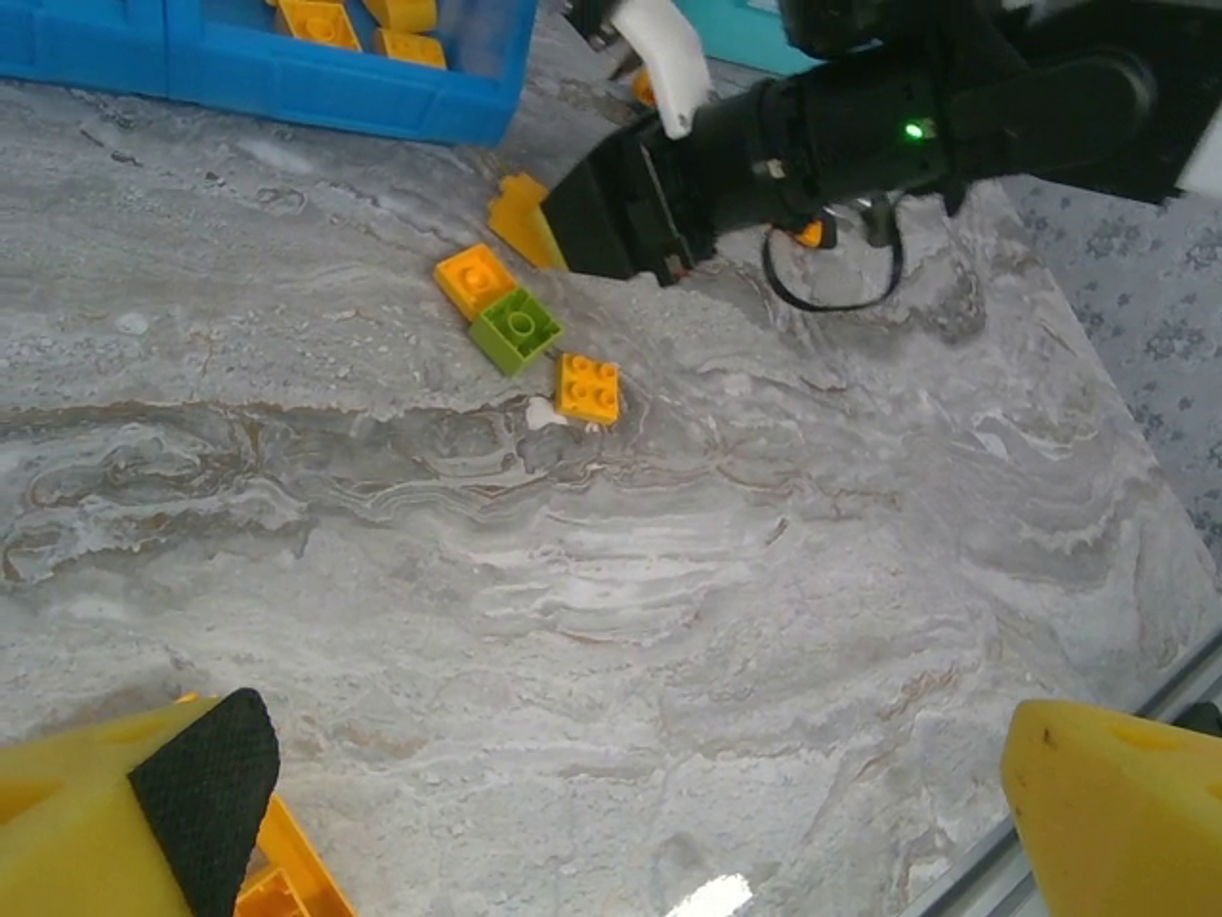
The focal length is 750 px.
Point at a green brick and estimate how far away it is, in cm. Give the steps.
Position in the image: (516, 329)
Edge pixels: (488, 354), (541, 305)
Size in the image = sqrt((541 - 488)^2 + (354 - 305)^2) = 72 px
Real size: about 3.7 cm
Depth = focal length * real size / size in the image = 750 * 3.7 / 72 = 38.5 cm
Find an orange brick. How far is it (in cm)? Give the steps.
Position in the image: (472, 277)
Edge pixels: (457, 254), (492, 302)
Size in the image = sqrt((492 - 457)^2 + (302 - 254)^2) = 59 px
Real size: about 3.0 cm
Depth = focal length * real size / size in the image = 750 * 3.0 / 59 = 38.1 cm
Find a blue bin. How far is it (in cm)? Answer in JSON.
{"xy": [210, 52], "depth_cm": 30.5}
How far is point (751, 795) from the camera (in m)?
0.352
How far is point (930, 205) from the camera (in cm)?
64.8
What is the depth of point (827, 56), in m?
0.280
